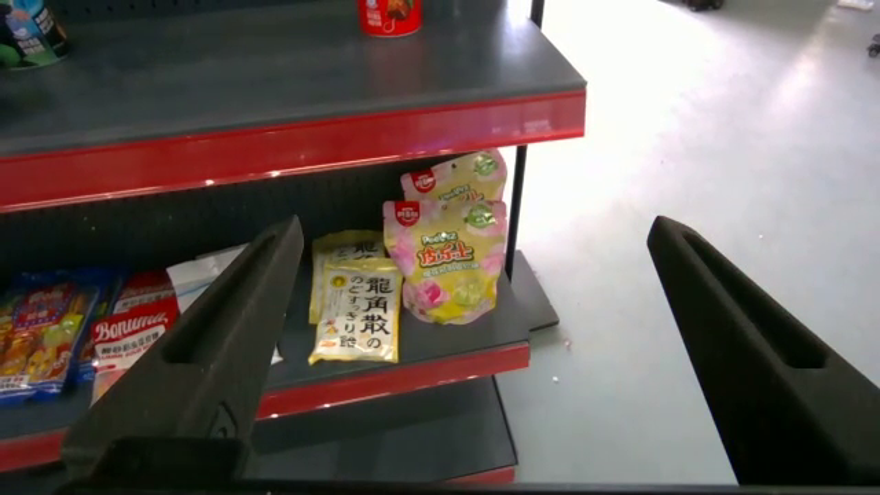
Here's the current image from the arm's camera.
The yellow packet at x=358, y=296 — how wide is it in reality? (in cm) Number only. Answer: 12.0
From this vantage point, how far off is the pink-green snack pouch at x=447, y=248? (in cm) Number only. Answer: 65.4
